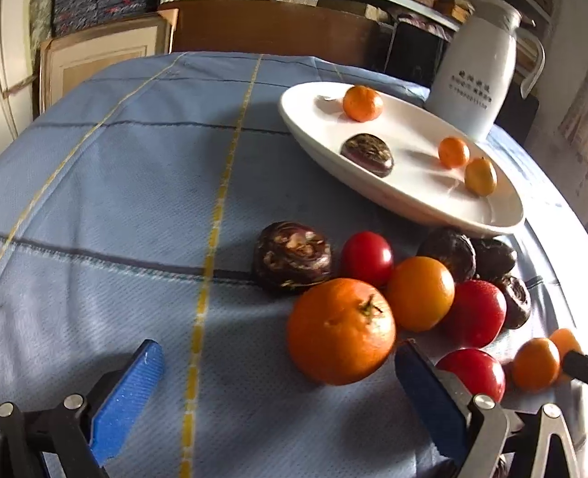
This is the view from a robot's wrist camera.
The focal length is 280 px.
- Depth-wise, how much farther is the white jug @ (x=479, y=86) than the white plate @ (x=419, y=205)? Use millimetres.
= 205
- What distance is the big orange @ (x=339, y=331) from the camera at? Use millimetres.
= 96
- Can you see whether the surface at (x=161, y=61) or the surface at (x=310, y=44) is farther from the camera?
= surface at (x=310, y=44)
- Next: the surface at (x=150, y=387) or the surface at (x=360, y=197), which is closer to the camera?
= surface at (x=150, y=387)
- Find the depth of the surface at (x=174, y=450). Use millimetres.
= 80
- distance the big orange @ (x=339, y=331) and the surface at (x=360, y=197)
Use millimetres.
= 135
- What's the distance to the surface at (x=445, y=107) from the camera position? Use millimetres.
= 422
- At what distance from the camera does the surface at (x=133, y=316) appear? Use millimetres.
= 116
